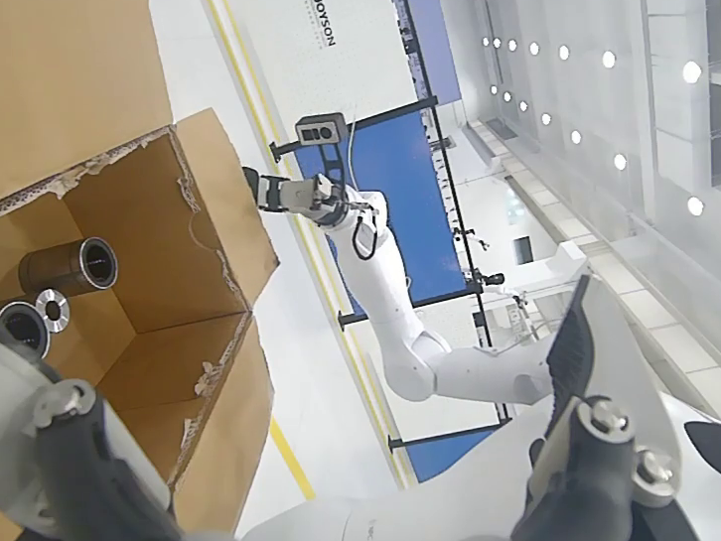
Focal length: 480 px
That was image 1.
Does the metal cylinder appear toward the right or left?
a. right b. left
b.
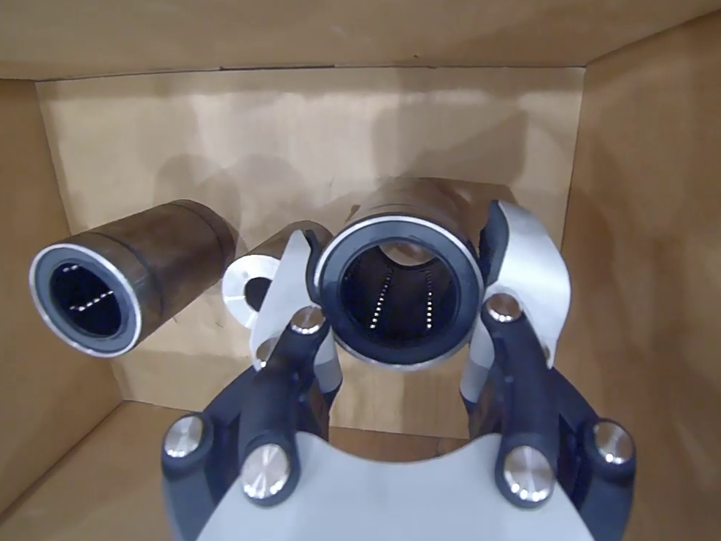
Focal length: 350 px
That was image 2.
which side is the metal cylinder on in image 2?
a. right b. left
b.
